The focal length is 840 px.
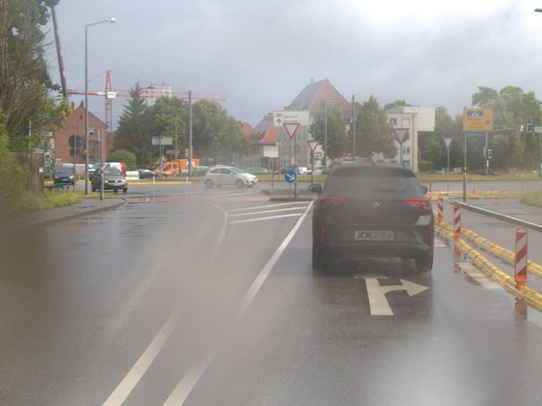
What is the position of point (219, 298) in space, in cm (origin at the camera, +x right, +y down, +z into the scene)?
(-59, 105, 996)

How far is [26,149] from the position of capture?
33611 millimetres

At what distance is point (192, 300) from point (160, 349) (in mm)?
2676

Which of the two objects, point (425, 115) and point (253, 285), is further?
point (425, 115)

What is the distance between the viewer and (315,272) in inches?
459

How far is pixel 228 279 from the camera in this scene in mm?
11325

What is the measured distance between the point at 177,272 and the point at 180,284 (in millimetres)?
1219

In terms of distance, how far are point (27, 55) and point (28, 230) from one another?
13834 mm

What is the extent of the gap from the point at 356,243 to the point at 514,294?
225 cm

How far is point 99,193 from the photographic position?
169ft

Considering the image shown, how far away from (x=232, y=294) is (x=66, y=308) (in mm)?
1829

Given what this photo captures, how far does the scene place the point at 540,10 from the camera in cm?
3627

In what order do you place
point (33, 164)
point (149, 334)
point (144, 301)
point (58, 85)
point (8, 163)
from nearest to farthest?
point (149, 334) → point (144, 301) → point (8, 163) → point (33, 164) → point (58, 85)

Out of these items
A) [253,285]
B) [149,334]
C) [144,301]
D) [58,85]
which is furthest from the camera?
[58,85]

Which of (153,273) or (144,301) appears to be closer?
(144,301)

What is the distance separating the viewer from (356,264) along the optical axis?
11.5 metres

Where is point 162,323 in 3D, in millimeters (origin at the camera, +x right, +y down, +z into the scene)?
(-1056, 1126, 8560)

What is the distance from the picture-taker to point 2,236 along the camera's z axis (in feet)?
67.6

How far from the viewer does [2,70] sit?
34.0 metres

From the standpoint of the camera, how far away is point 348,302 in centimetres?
947

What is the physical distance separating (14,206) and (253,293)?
60.7 ft

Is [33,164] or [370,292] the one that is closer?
[370,292]

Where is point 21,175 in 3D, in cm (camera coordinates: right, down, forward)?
(-774, -82, 2744)
